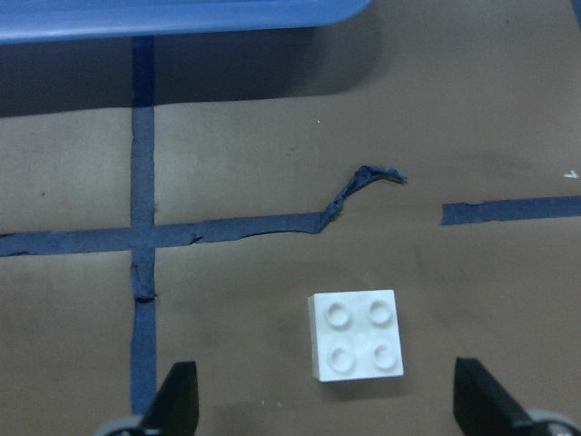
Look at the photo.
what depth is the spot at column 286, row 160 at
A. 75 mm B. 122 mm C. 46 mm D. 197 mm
D
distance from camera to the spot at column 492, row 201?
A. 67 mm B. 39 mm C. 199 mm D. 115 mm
C
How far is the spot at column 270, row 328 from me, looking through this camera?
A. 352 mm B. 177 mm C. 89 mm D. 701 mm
B
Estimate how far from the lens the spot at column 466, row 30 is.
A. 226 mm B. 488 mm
A
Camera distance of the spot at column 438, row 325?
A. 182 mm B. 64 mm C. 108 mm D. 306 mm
A
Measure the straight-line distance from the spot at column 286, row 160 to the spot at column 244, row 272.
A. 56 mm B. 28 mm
A
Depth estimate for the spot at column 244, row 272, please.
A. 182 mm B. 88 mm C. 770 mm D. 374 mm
A
